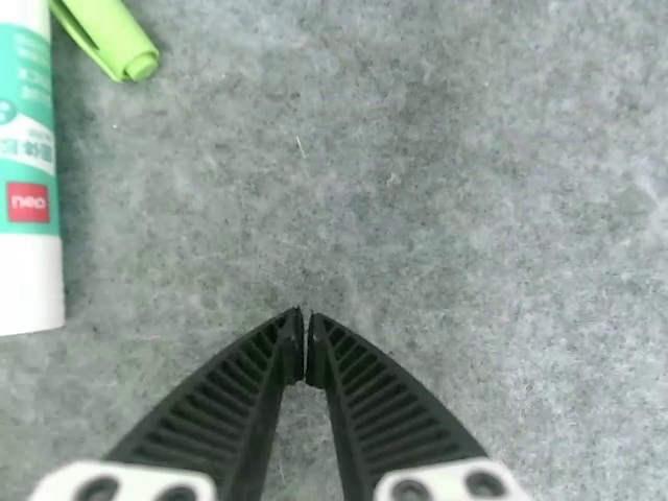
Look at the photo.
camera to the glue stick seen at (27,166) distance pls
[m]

0.105 m.

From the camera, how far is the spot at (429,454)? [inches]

3.2 in.

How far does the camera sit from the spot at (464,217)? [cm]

14.2 cm.

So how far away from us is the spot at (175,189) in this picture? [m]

0.124 m.

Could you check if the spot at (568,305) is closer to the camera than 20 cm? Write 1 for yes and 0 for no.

1

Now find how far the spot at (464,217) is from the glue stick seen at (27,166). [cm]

11.3 cm.

